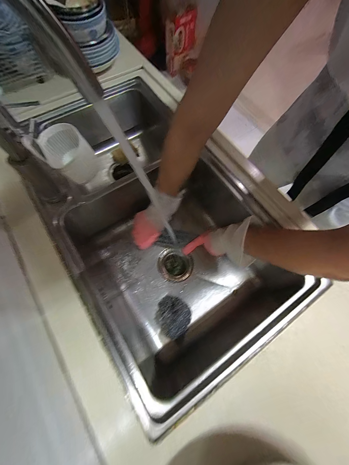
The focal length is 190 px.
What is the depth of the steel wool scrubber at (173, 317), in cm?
50.5
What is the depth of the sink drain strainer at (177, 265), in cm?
60.5
